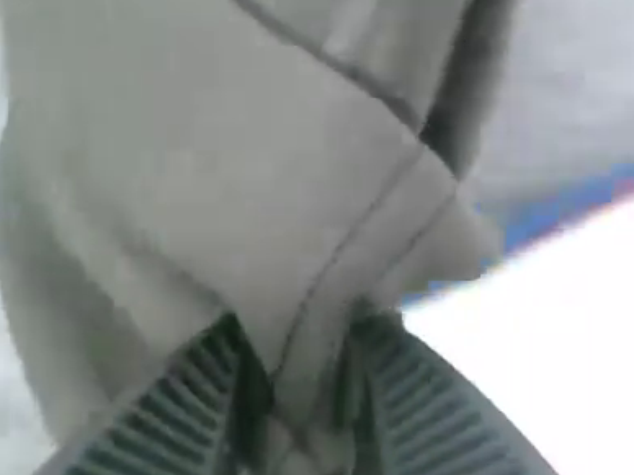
**Question:** Give me the depth of point [216, 431]. Measure in m. No need to be exact. Leave out the unit.
**Answer:** 0.10

**Question:** How far back from the lens is point [12, 371]? Measure in m. No need to be exact. Leave out the unit.
**Answer:** 0.27

**Question:** If I drew a straight line from point [625, 97] to point [613, 72], how long would it be? Measure in m. No need to be exact. Leave out the unit.
**Answer:** 0.01

**Question:** Please report the distance between the lens and point [613, 72]. Measure in m. No need to be exact. Leave out the unit.
**Answer:** 0.30

**Question:** Length of the straight line joining point [141, 402] and point [585, 133]? Measure in m. No need to be exact. Leave out the unit.
**Answer:** 0.25

**Question:** is point [141, 402] behind point [520, 46] depth-wise
(yes/no)
**Answer:** No.

**Question:** Find the distance between point [625, 97] and the camera. Measure in m. No need to be exact. Leave out the unit.
**Answer:** 0.30

